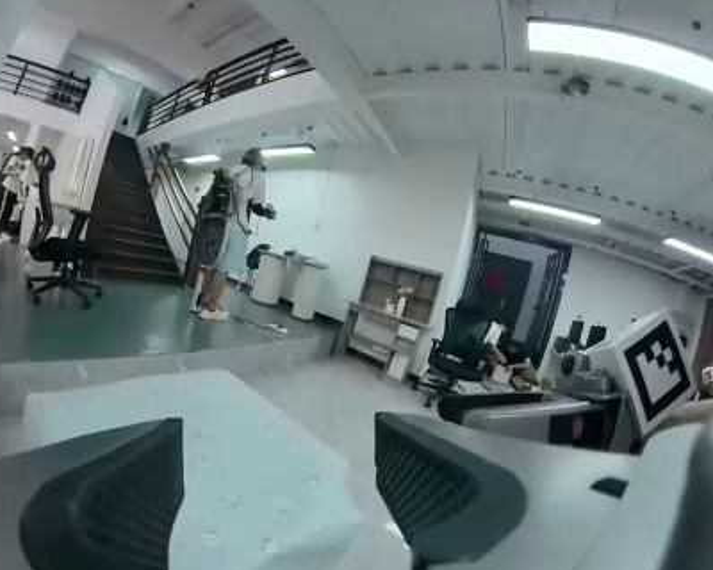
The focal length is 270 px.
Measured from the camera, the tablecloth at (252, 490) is 33.9 centimeters away.
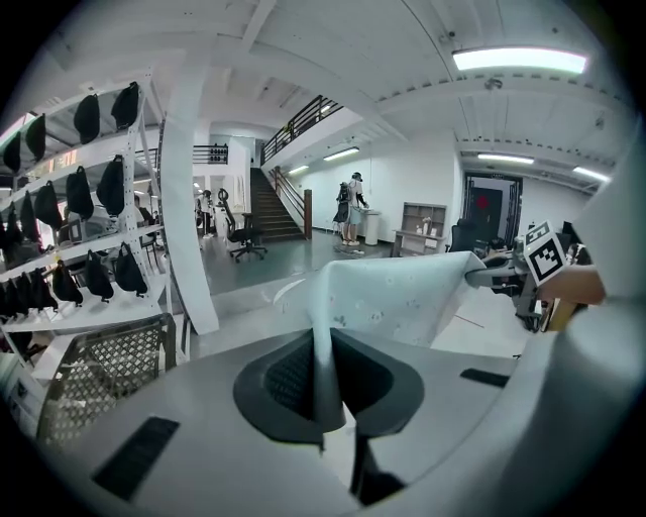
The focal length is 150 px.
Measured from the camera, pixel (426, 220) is 256.6 centimeters away.
